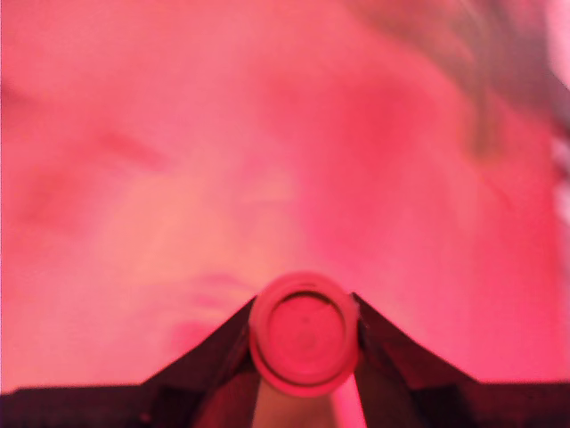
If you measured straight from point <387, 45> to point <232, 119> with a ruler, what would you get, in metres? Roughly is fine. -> They're about 0.11 metres apart.
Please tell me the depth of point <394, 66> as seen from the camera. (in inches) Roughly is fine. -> Point <394, 66> sits about 10 inches away.
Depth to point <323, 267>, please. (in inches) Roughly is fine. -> Point <323, 267> sits about 7 inches away.
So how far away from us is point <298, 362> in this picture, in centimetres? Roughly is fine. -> I'd estimate 10 centimetres.
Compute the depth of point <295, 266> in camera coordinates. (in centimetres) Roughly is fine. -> The camera is 18 centimetres from point <295, 266>.
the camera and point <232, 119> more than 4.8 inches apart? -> yep
